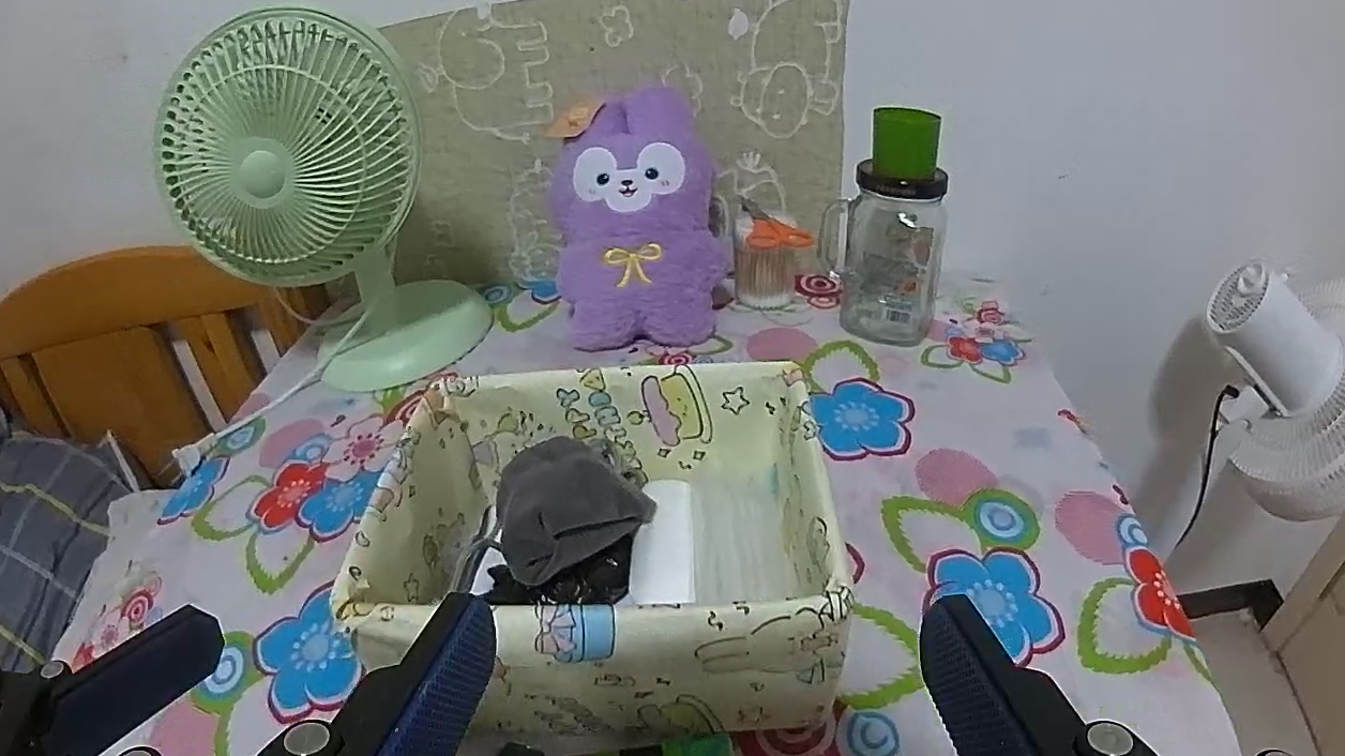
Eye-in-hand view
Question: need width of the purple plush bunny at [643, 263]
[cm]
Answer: Roughly 12.1 centimeters.

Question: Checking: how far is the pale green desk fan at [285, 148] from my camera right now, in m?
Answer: I'd estimate 0.338 meters.

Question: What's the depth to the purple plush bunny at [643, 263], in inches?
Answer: 19.6 inches from the camera.

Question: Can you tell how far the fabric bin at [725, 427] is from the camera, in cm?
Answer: 34.5 centimeters, roughly.

